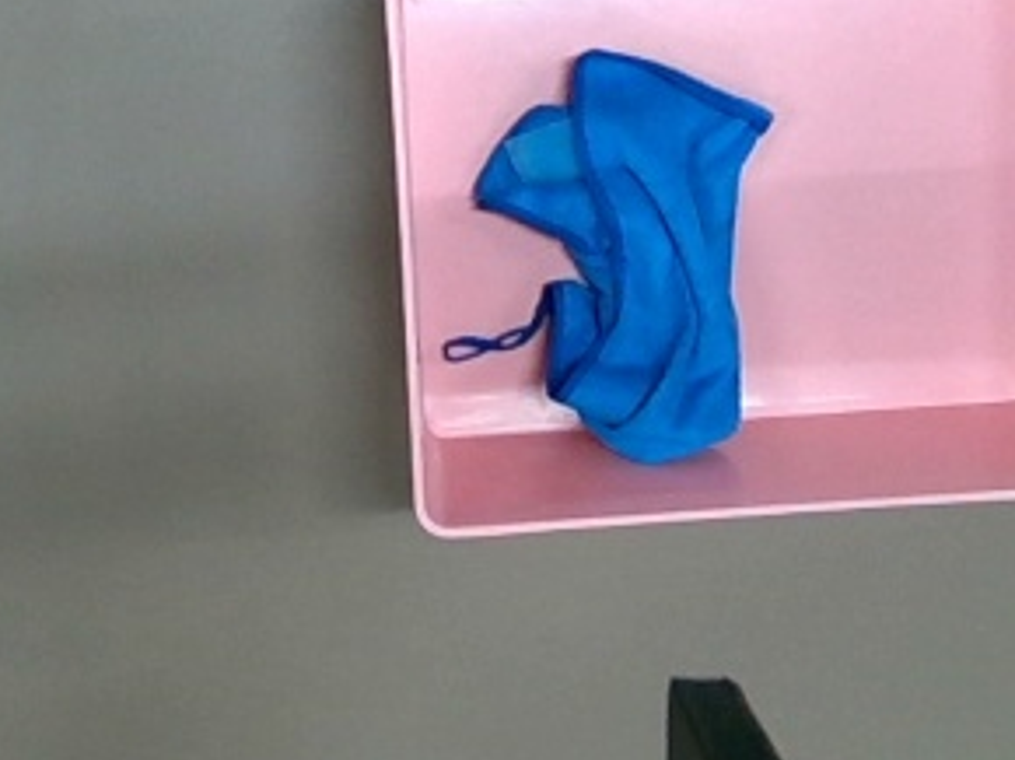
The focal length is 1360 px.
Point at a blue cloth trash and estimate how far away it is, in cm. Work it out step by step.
Position in the image: (624, 173)
Opposite edges: (585, 422), (654, 64)
Size in the image = √((654 − 585)² + (422 − 64)²) = 365 px
Actual size ≈ 16.5 cm
Distance from the camera = focal length × actual size / size in the image = 1360 × 16.5 / 365 = 61.5 cm
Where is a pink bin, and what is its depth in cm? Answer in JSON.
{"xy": [960, 288], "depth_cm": 64.8}
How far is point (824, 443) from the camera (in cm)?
62.4
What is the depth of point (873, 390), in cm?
65.6
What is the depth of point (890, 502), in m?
0.572
